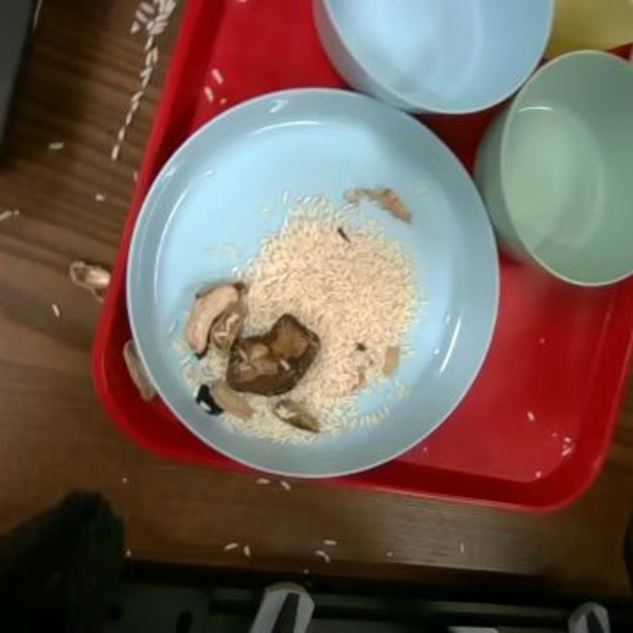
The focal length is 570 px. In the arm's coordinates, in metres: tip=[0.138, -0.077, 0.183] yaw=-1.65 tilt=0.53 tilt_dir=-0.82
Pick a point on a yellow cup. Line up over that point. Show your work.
Yellow cup: pixel (602, 25)
Spot straight below the gripper: (226, 362)
Error right in the image ≈ 0.171 m
Error up in the image ≈ 0.162 m
Image right, in the arm's axes = (cos(yaw), sin(yaw)) = (cos(-1.65), sin(-1.65)) = (-0.079, -0.997)
Image up, in the arm's axes = (-sin(yaw), cos(yaw)) = (0.997, -0.079)
Move = error right * image right + error up * image up = 0.171 * (-0.079, -0.997) + 0.162 * (0.997, -0.079) = (0.148, -0.183) m
New position = tip + move = (0.138, -0.077) + (0.148, -0.183) = (0.286, -0.260) m
Distance to move = sqrt(0.148^2 + (-0.183)^2) = 0.235 m
Lined up already (within 0.02 m)? 0.235 >= 0.02, so no
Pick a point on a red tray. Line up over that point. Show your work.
Red tray: pixel (507, 459)
Spot straight below the gripper: (226, 362)
Error right in the image ≈ 0.168 m
Error up in the image ≈ -0.069 m
Image right, in the arm's axes = (cos(yaw), sin(yaw)) = (cos(-1.65), sin(-1.65)) = (-0.079, -0.997)
Image up, in the arm's axes = (-sin(yaw), cos(yaw)) = (0.997, -0.079)
Move = error right * image right + error up * image up = 0.168 * (-0.079, -0.997) + (-0.069) * (0.997, -0.079) = (-0.082, -0.162) m
New position = tip + move = (0.138, -0.077) + (-0.082, -0.162) = (0.056, -0.239) m
Distance to move = sqrt((-0.082)^2 + (-0.162)^2) = 0.182 m
Lined up already (within 0.02 m)? 0.182 >= 0.02, so no
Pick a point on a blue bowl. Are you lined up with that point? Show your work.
Blue bowl: pixel (312, 141)
Spot straight below the gripper: (226, 362)
Error right in the image ≈ 0.044 m
Error up in the image ≈ 0.107 m
Image right, in the arm's axes = (cos(yaw), sin(yaw)) = (cos(-1.65), sin(-1.65)) = (-0.079, -0.997)
Image up, in the arm's axes = (-sin(yaw), cos(yaw)) = (0.997, -0.079)
Move = error right * image right + error up * image up = 0.044 * (-0.079, -0.997) + 0.107 * (0.997, -0.079) = (0.103, -0.052) m
New position = tip + move = (0.138, -0.077) + (0.103, -0.052) = (0.241, -0.129) m
Distance to move = sqrt(0.103^2 + (-0.052)^2) = 0.115 m
Lined up (within 0.02 m)? 0.115 >= 0.02, so no
